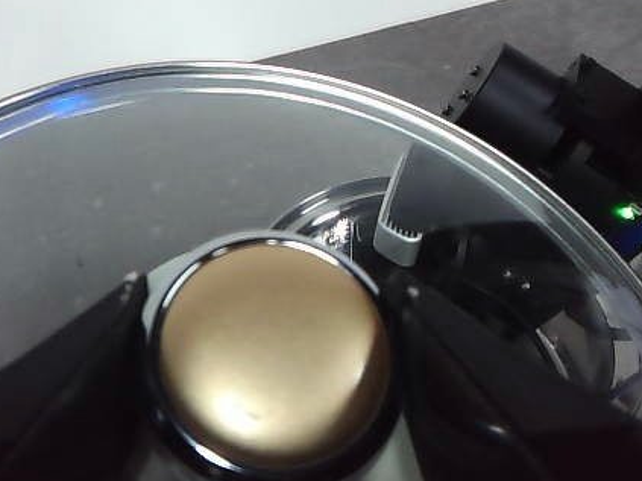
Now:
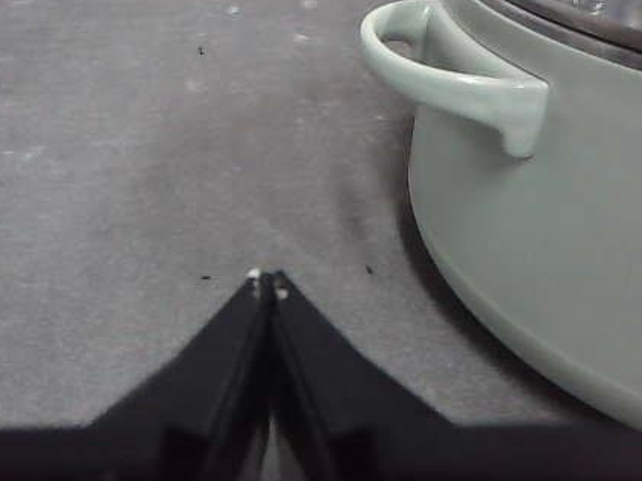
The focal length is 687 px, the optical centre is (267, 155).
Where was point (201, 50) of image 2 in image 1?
[79, 262]
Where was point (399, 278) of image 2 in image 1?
hidden
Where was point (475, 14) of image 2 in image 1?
hidden
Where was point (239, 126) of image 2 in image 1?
hidden
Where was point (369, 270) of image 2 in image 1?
hidden
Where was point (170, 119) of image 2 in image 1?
hidden
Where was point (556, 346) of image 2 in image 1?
out of view
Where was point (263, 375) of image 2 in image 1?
on the gripper
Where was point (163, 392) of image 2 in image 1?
on the gripper
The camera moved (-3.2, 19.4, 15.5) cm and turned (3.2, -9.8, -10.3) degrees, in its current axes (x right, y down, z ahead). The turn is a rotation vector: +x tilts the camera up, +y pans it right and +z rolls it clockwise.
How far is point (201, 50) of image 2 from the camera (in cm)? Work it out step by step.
In image 1: (79, 262)
Lens distortion: small
Corrected for the turn = (79, 262) rotated by (-3.2, 9.8, 10.3) degrees = (180, 273)
Shift in y = 273 - 50 = 223 px
Pixels from centre = 273 - 155 = 118 px
Depth = (focal length × move down - pixels from centre × move ahead) / shift = (687 × 19.4 - 118 × 15.5) / 223 = (13327.8 - 1829) / 223 = 11498.8 / 223 = 51.6 cm
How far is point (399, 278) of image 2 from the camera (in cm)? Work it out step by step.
In image 1: hidden, so can't triangulate
Depth ≈ 30.2 cm
